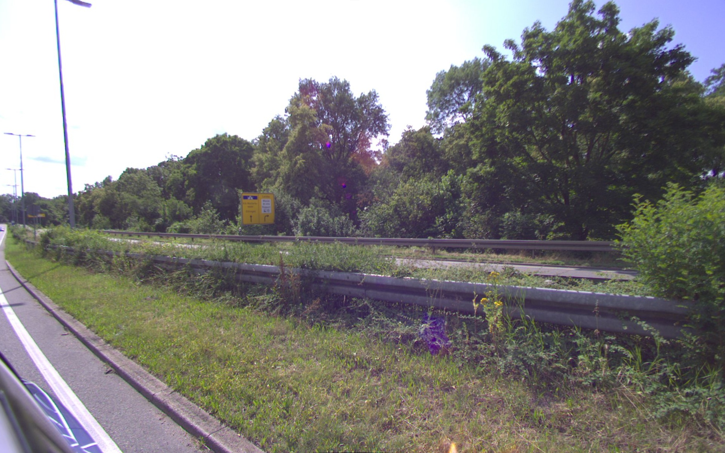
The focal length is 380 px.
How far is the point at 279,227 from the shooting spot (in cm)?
2846

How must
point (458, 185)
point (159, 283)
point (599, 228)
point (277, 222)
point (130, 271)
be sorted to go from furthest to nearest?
point (277, 222) → point (458, 185) → point (599, 228) → point (130, 271) → point (159, 283)

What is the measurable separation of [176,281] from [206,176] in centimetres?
6154

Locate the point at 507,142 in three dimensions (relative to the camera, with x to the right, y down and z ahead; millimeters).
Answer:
(6239, -3325, 15634)

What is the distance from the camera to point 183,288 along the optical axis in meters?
7.06

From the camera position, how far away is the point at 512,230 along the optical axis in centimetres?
1525

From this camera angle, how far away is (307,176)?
3271 centimetres

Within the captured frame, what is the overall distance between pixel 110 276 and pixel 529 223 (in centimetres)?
1429

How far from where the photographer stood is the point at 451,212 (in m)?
19.2

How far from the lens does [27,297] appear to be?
857cm

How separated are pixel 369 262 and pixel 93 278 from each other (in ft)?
28.9

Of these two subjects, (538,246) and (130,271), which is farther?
(538,246)

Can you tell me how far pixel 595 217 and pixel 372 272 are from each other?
50.2ft

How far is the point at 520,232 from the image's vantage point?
1495cm

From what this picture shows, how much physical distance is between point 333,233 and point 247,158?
45680 millimetres

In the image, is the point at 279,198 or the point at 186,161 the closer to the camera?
the point at 279,198

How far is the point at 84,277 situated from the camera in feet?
33.3

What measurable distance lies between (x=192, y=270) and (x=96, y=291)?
244 centimetres

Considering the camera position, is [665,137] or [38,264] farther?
[38,264]

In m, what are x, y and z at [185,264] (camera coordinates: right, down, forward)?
(-3.48, 0.77, 7.63)

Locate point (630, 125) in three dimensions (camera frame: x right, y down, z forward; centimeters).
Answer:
(922, -326, 1269)

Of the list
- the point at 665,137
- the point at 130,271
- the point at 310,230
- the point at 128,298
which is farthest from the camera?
the point at 310,230

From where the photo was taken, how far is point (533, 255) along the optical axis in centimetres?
1448
